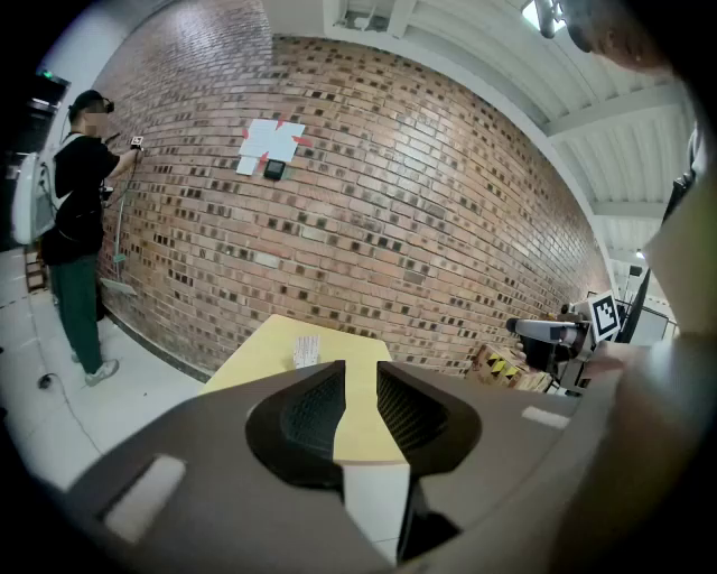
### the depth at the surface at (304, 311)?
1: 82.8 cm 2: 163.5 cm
1

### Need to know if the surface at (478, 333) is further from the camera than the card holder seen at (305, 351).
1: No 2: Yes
2

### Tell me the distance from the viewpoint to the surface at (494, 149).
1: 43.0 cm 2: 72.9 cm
2

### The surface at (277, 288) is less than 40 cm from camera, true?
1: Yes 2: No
2

